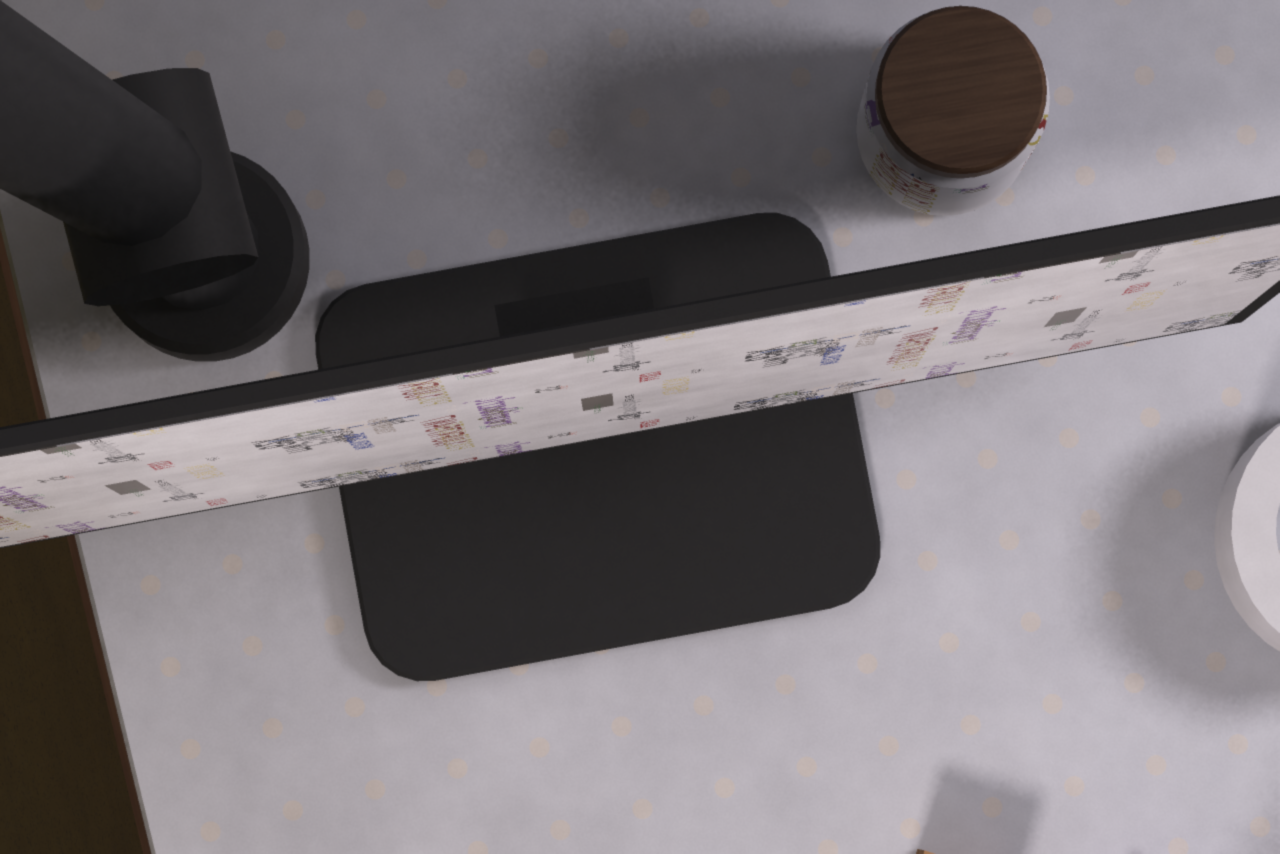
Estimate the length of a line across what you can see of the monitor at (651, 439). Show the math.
Real size: about 17.0 cm
Edge pixels: (615, 239), (687, 634)
Size in pixels = sqrt((687 - 615)^2 + (634 - 239)^2) = 402 px
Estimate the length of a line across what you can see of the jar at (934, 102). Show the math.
Real size: about 7.3 cm
Edge pixels: (870, 73), (1034, 148)
Size in pixels = sqrt((1034 - 870)^2 + (148 - 73)^2) = 180 px
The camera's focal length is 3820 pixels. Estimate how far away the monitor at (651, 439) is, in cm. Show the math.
Distance from the camera = focal length * real size / size in pixels = 3820 * 17.0 / 402 = 161.5 cm
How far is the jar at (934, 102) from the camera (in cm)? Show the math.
Distance from the camera = focal length * real size / size in pixels = 3820 * 7.3 / 180 = 154.9 cm
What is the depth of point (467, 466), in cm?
160.4
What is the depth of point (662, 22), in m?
1.632
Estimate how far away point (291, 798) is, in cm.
160.1
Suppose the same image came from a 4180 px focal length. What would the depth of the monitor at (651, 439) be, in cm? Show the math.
Distance from the camera = focal length * real size / size in pixels = 4180 * 17.0 / 402 = 176.8 cm
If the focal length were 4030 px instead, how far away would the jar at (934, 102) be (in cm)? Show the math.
Distance from the camera = focal length * real size / size in pixels = 4030 * 7.3 / 180 = 163.4 cm
